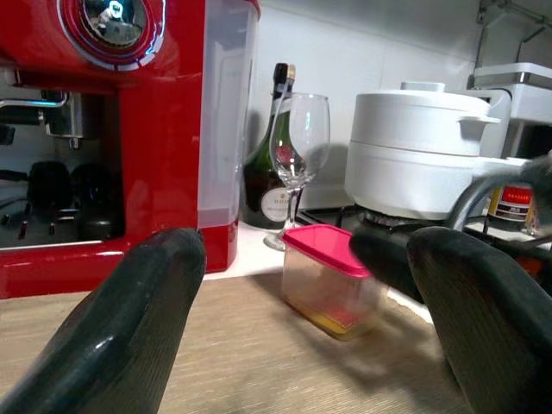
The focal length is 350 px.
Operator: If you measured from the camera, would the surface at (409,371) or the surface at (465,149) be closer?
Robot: surface at (409,371)
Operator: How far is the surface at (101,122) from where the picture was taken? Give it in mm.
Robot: 344
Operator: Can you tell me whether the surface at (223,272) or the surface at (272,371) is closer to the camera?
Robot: surface at (272,371)
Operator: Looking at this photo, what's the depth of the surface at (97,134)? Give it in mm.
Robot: 346
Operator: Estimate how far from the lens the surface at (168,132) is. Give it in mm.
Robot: 301
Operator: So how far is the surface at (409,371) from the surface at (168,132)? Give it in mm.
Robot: 262
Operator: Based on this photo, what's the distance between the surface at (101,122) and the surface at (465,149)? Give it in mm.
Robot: 437
